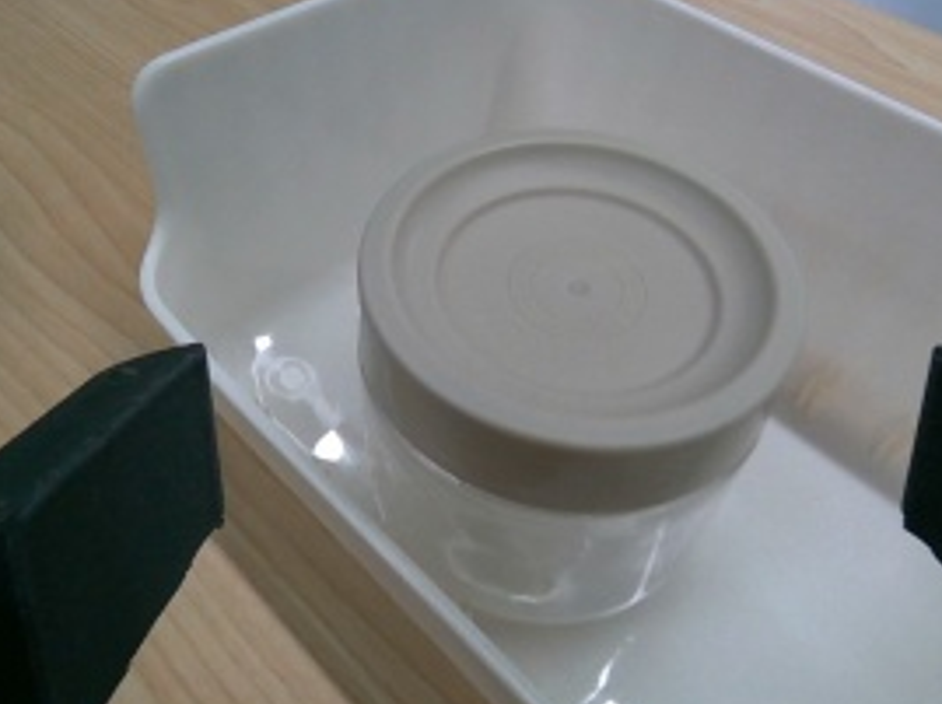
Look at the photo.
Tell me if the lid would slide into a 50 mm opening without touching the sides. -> nope
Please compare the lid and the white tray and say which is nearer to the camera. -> the lid
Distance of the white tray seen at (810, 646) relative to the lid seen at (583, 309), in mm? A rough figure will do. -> ~108 mm
